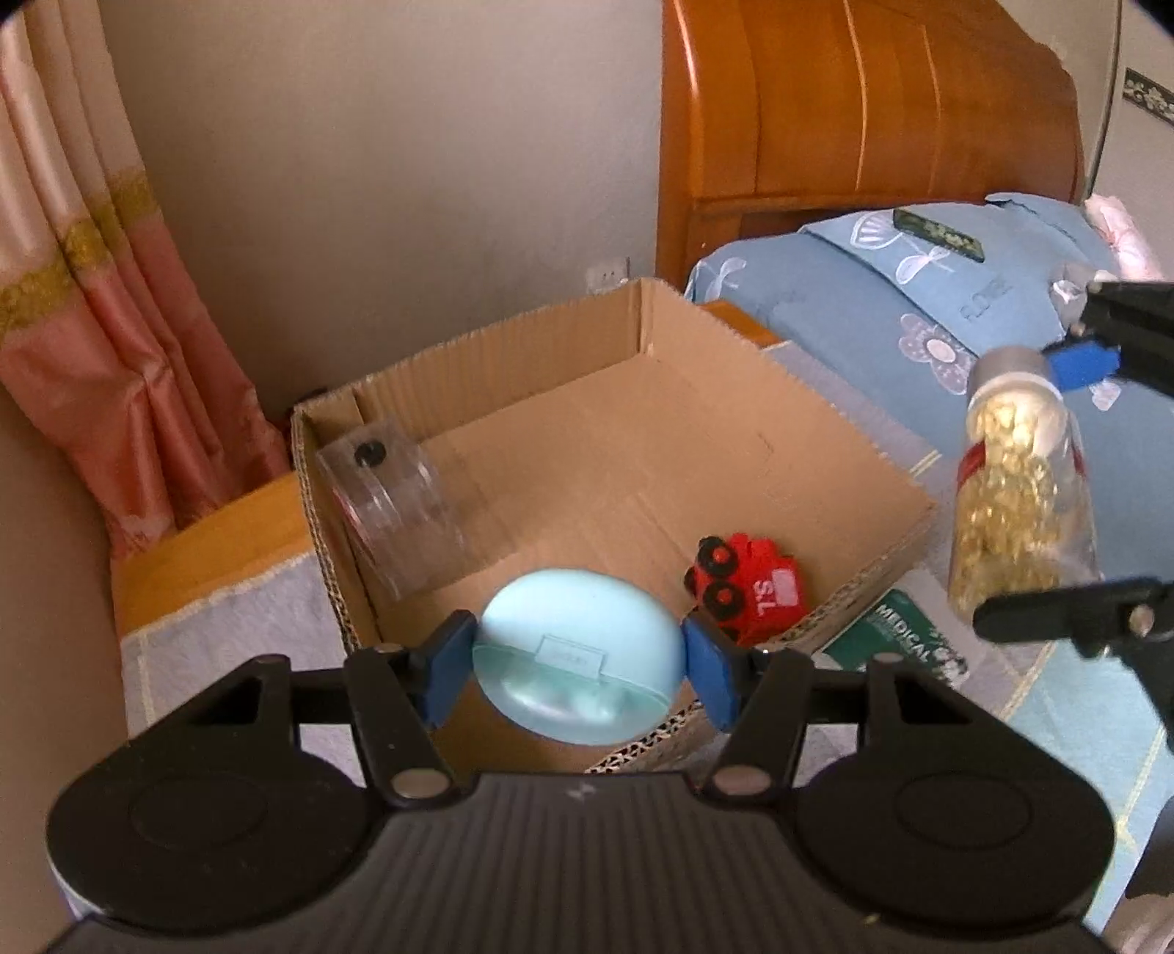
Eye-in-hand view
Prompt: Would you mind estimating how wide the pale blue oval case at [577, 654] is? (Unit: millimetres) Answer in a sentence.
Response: A grasp on the pale blue oval case at [577, 654] requires a jaw opening of about 53 mm.

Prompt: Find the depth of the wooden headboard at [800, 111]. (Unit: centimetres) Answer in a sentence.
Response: The wooden headboard at [800, 111] has a depth from the camera of 63.4 cm.

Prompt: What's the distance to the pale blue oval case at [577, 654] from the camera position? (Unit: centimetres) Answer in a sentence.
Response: Relative to the camera, the pale blue oval case at [577, 654] sits at a depth of 13.0 cm.

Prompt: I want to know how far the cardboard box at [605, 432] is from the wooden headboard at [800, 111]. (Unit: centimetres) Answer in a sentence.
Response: As the crow flies, the cardboard box at [605, 432] to the wooden headboard at [800, 111] is 69.7 cm.

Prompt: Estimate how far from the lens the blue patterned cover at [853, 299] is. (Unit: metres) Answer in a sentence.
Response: Relative to the camera, the blue patterned cover at [853, 299] sits at a depth of 0.657 m.

